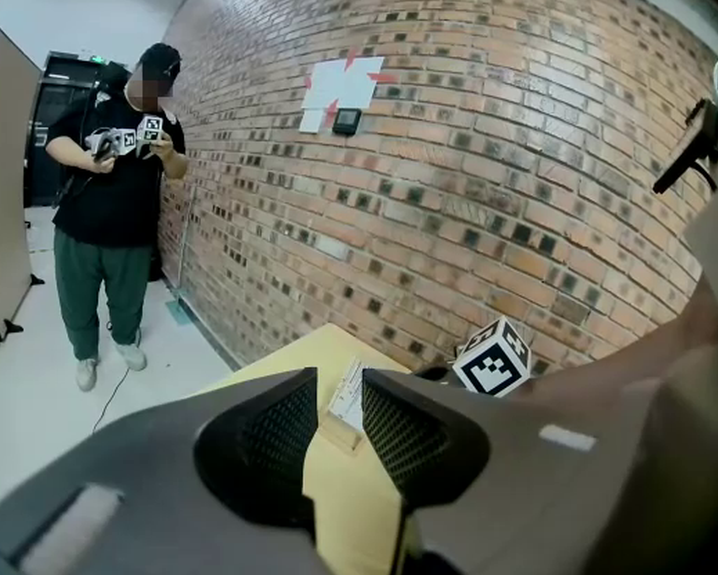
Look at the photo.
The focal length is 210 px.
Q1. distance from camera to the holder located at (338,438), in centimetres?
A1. 37 cm

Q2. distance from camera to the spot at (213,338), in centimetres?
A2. 120 cm

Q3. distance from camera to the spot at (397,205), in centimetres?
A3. 58 cm

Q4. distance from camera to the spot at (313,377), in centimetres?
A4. 10 cm

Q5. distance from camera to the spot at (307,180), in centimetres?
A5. 68 cm

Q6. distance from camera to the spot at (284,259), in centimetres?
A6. 80 cm

